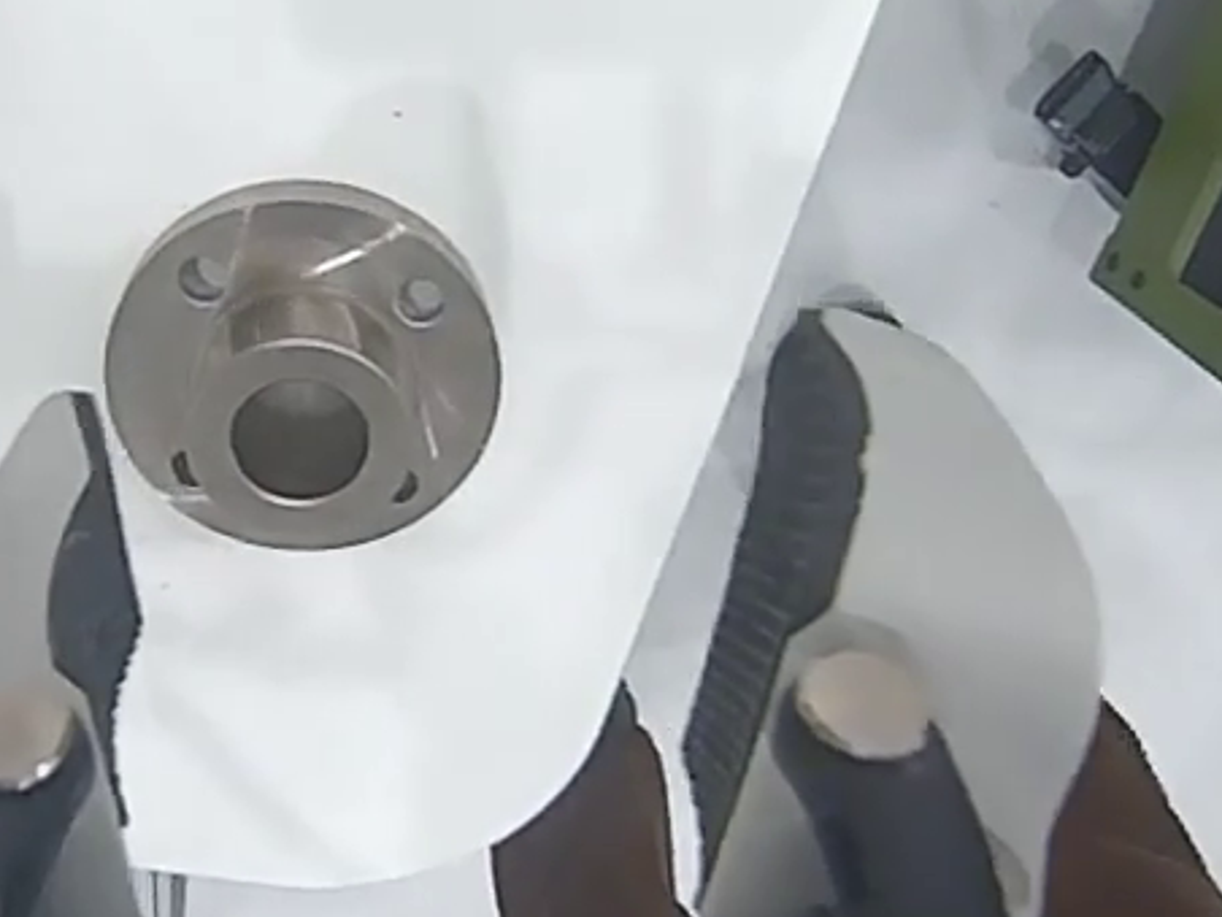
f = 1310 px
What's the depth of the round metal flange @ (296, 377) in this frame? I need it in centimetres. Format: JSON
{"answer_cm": 17.0}
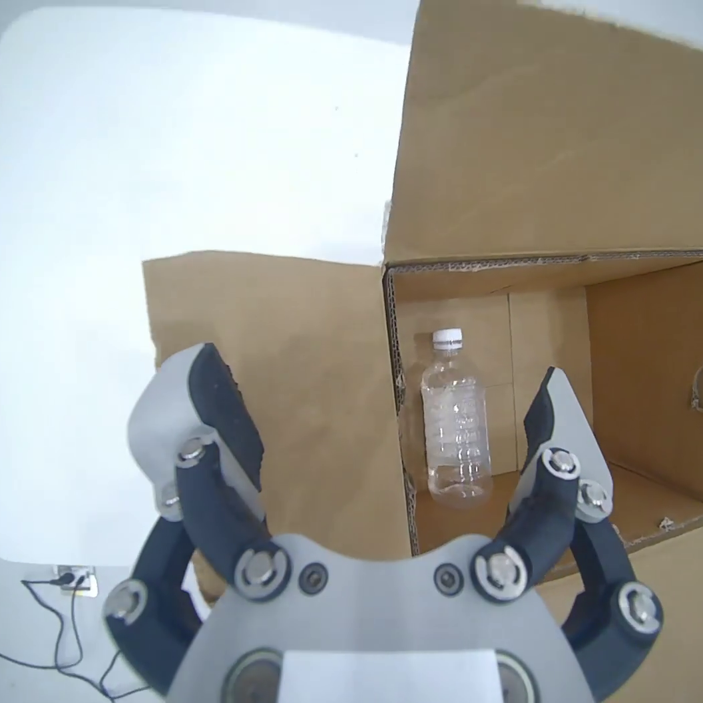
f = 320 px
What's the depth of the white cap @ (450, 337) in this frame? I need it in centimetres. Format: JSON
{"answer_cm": 32.6}
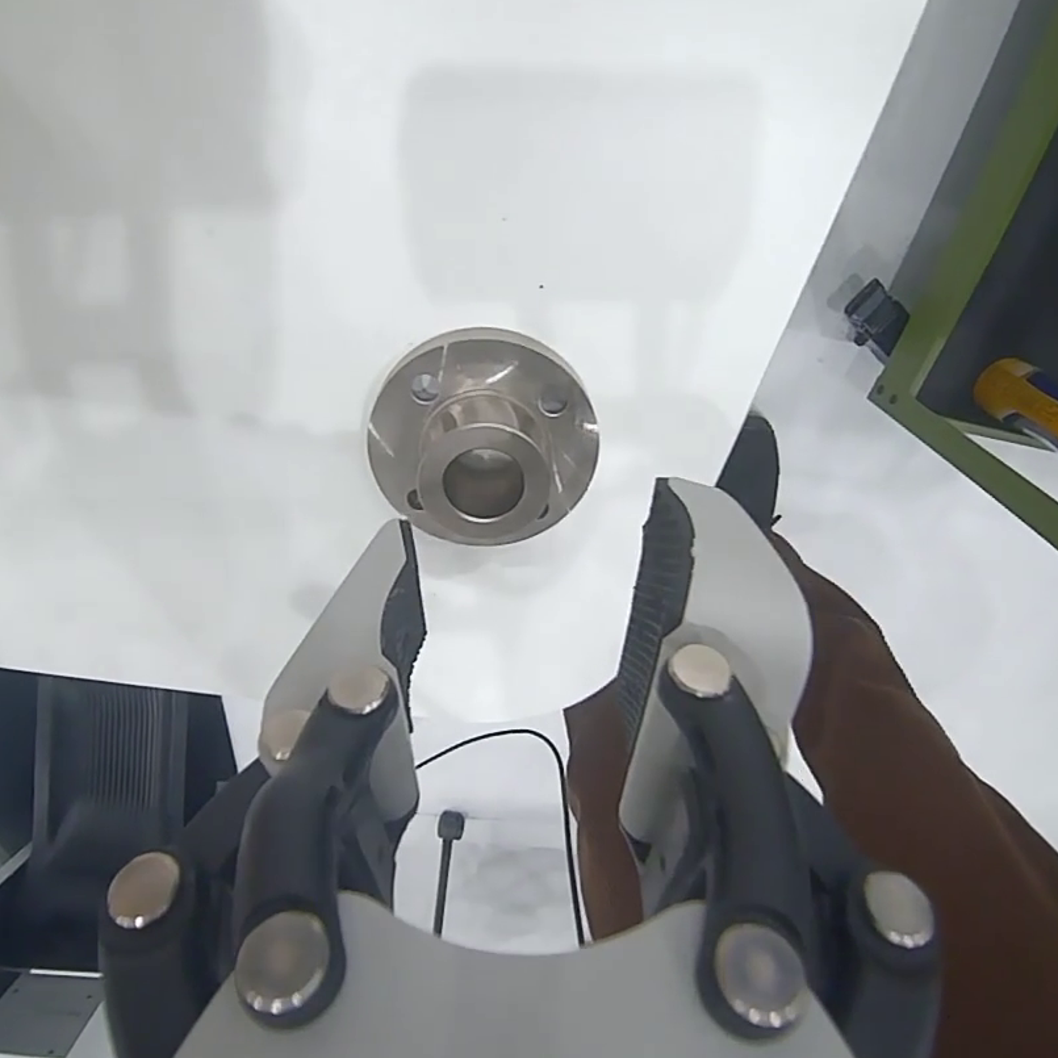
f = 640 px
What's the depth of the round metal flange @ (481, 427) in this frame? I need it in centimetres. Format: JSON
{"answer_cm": 13.4}
